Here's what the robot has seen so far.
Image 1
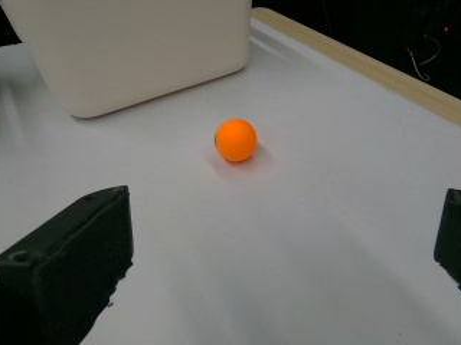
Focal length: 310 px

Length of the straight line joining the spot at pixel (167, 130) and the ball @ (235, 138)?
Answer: ~9.7 cm
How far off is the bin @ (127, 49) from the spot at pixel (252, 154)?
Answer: ~16.7 cm
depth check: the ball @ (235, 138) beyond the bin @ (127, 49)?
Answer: Nope
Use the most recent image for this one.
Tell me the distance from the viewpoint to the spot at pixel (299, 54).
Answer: ~45.6 cm
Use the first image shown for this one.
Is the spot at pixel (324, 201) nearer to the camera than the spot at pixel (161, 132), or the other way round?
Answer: The spot at pixel (324, 201)
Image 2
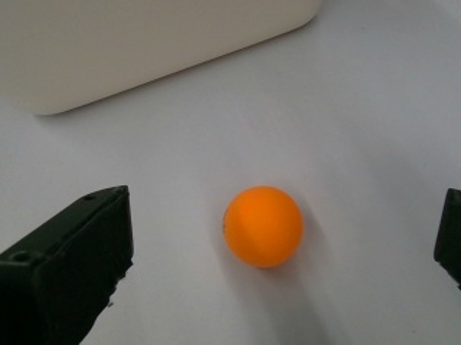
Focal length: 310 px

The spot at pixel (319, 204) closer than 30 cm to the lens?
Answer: Yep
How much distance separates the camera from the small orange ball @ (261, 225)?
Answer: ~14.2 cm
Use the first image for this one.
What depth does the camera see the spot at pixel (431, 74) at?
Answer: ~133.7 cm
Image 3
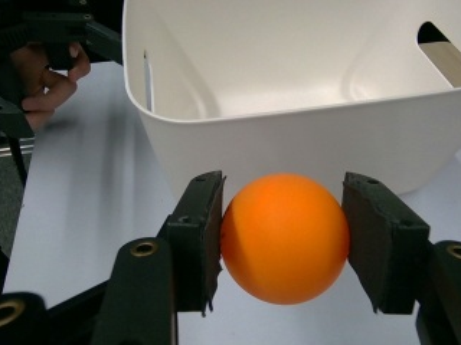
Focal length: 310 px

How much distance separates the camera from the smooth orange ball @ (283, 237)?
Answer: ~8.1 cm
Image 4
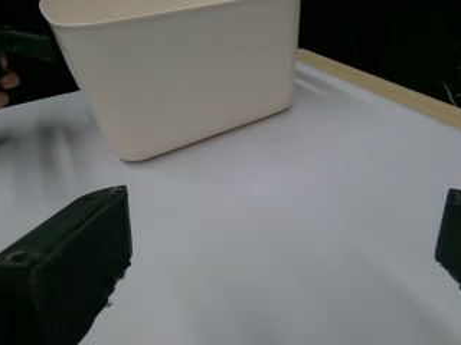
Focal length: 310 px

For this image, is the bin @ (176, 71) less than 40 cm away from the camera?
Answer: Yep
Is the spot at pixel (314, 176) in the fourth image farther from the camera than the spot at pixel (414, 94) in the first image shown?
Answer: Nope
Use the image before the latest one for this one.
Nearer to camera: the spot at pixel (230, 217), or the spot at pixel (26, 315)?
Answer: The spot at pixel (26, 315)
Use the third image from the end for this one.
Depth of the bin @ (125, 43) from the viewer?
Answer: ~19.3 cm
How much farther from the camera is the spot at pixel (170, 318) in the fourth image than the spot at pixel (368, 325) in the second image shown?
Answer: 6.4 cm
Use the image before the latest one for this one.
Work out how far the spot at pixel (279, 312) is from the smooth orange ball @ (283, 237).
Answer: ~19.0 cm
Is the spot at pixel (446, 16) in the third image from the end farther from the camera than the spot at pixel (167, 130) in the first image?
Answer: Nope
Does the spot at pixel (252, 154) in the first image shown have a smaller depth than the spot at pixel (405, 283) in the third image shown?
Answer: Nope
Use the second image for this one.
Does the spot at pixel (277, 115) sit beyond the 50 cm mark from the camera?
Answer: Nope
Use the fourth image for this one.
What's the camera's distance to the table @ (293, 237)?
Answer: ~25.3 cm
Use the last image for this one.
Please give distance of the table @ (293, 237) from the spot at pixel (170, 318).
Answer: ~10.9 cm
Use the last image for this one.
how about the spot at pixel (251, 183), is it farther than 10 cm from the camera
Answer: Yep
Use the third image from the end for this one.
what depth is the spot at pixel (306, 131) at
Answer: ~20.2 cm
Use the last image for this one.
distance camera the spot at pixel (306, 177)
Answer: ~31.0 cm
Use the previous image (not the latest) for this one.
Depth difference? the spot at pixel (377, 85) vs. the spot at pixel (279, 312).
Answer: ~10.7 cm
